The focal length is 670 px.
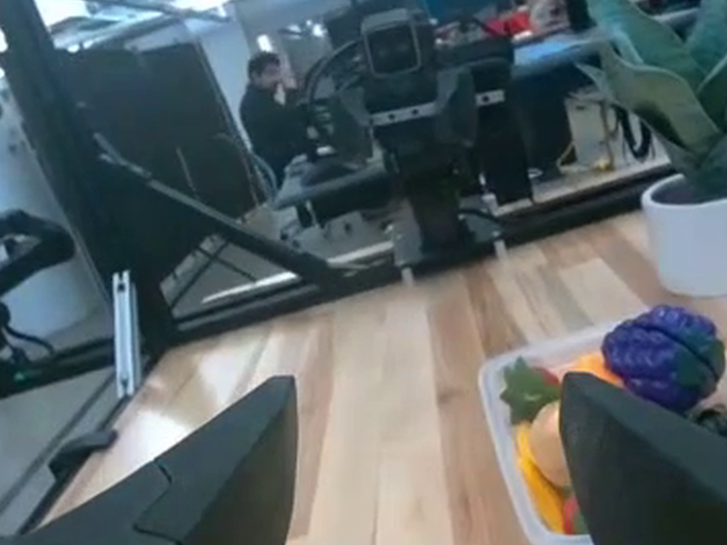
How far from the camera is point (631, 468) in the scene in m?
0.081

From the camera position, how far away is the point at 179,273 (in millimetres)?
829

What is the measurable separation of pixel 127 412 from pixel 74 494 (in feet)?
0.444

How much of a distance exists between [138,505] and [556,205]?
0.776 m

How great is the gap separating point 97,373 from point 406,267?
15.93 inches

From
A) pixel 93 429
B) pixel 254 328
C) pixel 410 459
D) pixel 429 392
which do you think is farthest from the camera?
pixel 254 328

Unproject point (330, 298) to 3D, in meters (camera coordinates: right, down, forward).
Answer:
(-0.038, 0.030, 0.787)

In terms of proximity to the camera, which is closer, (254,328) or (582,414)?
(582,414)

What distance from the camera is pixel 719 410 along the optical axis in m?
0.315

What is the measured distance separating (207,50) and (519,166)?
4.447m

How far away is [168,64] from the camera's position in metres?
5.077

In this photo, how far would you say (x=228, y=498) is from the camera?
6.9 centimetres

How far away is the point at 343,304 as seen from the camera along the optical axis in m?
0.762

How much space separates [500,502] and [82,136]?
1.949 ft

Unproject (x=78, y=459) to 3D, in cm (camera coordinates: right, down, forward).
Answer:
(-25.7, 16.9, 59.7)

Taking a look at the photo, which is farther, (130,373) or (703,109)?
(130,373)

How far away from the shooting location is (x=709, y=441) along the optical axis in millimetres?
78

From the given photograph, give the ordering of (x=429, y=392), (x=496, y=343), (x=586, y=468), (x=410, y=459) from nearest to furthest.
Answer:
1. (x=586, y=468)
2. (x=410, y=459)
3. (x=429, y=392)
4. (x=496, y=343)

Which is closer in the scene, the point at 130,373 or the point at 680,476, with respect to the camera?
the point at 680,476

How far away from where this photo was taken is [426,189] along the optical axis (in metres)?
0.742

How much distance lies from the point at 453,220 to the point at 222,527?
2.302 ft

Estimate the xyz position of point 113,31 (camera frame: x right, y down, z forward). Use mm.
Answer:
(-1812, -1745, 4857)

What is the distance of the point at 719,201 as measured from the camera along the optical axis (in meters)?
0.477
